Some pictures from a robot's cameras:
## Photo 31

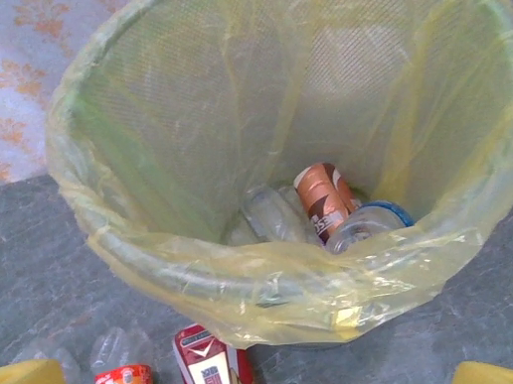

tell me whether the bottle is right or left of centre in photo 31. left
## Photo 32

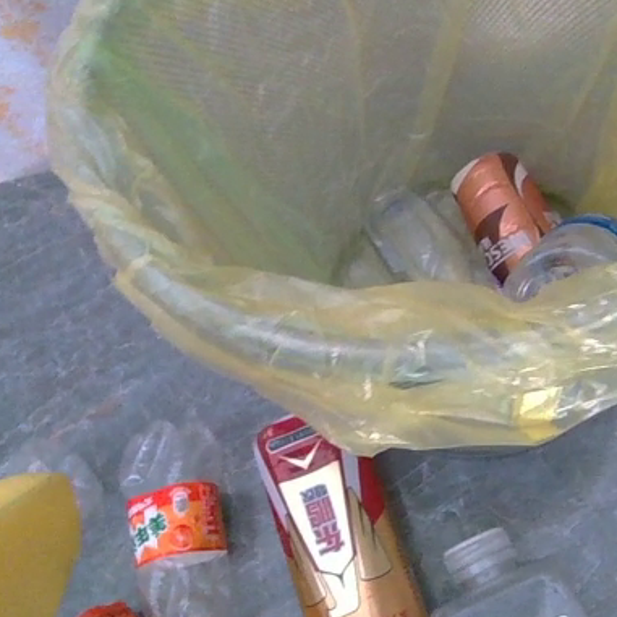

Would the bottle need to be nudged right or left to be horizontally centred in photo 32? right
